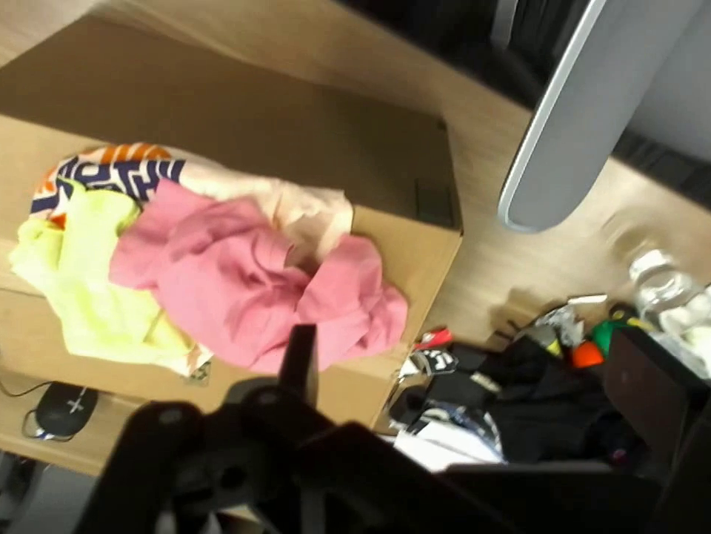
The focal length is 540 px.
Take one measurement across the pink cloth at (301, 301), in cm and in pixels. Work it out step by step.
Physical size ≈ 27.0 cm
Opposite edges: (119, 239), (400, 336)
Size in the image = √((400 − 119)² + (336 − 239)²) = 297 px
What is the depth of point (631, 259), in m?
0.840
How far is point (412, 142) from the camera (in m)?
0.630
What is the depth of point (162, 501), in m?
0.086
